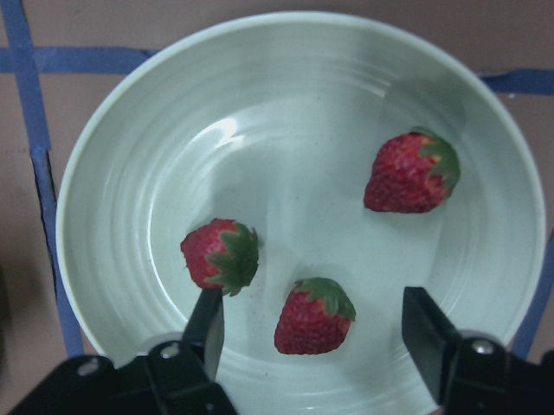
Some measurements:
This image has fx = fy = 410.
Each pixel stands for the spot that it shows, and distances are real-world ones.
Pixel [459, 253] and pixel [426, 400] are 75 mm apart.
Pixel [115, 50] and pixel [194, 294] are 112 mm apart.
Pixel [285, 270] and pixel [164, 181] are 67 mm apart.
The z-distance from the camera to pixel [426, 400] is 195 mm.
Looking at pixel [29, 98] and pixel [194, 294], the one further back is pixel [194, 294].
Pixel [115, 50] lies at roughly 159 mm from the camera.
